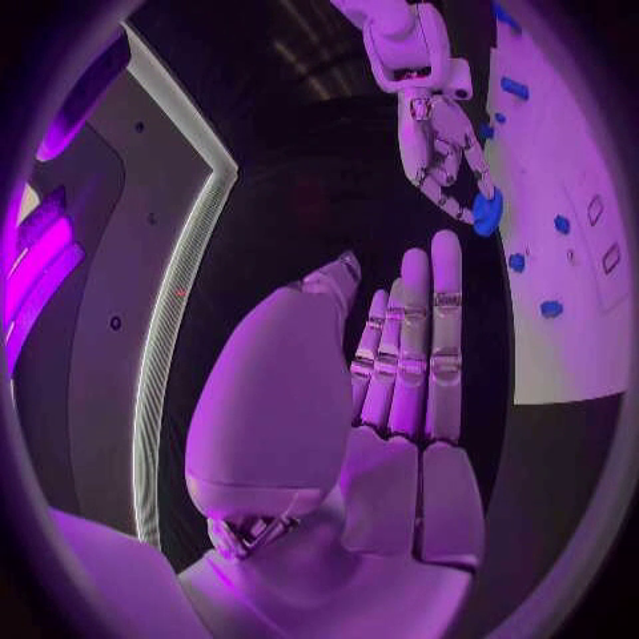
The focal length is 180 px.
> Give me the depth of pixel (168, 249).
Roughly 42.6 inches
> Along the camera's viewing axis, how much farther is pixel (205, 213) than pixel (192, 370)?
Roughly 10.7 inches
> How far does the camera sit from pixel (266, 236)?
Roughly 39.8 inches
> Kindly provide the distance between pixel (192, 370) and pixel (205, 213).
Roughly 40.8 inches
> What's the distance from my viewpoint to pixel (167, 386)?
Roughly 41.7 inches
